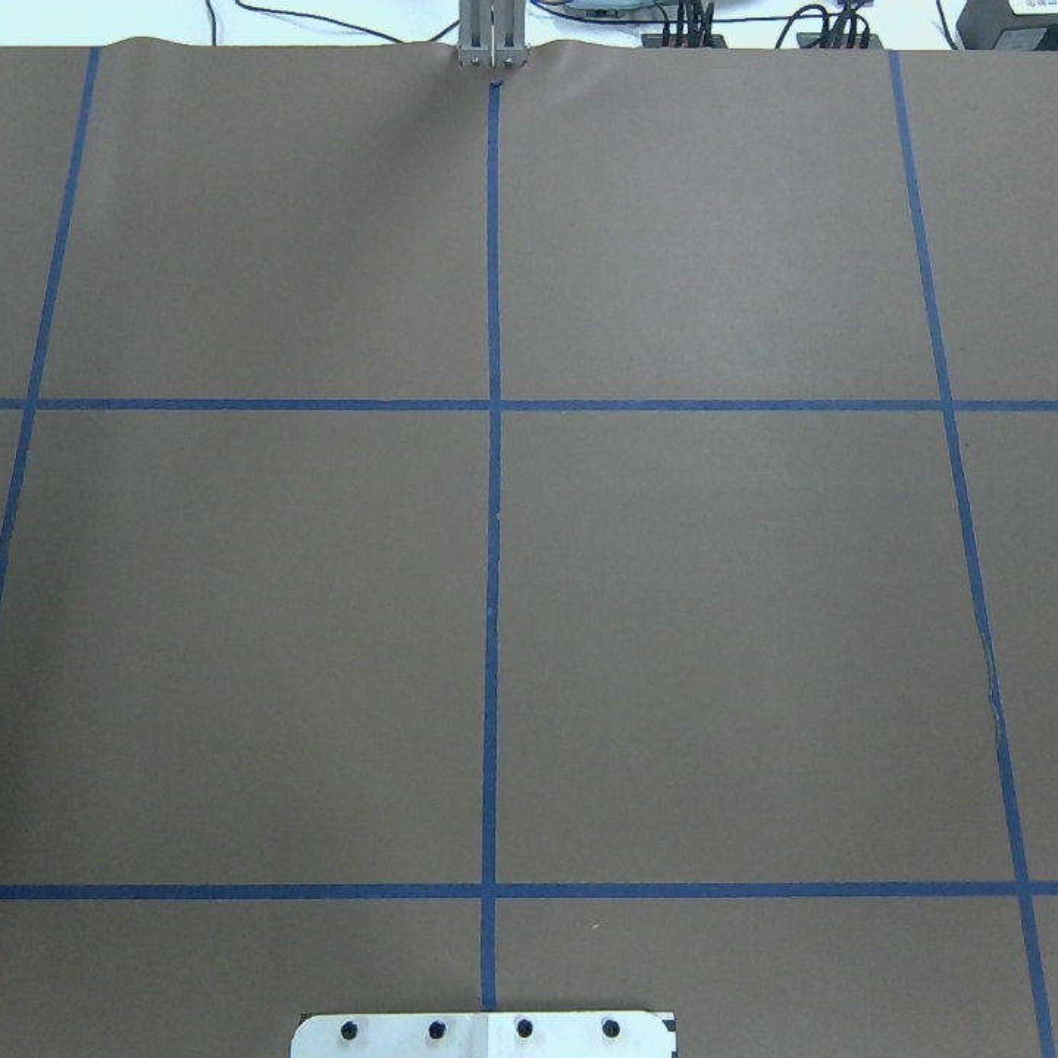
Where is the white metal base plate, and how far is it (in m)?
(492, 1035), 0.705 m
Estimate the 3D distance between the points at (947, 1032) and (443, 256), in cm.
75.7
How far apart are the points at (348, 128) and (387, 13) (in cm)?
28.3
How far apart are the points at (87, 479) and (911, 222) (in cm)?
79.2
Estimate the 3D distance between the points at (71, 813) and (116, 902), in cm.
7.6
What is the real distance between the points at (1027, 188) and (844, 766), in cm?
59.7
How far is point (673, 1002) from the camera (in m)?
0.73
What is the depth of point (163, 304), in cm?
93.3
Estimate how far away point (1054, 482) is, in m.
0.89
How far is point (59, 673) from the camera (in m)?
0.81
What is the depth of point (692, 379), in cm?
90.9
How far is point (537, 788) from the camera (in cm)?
78.7
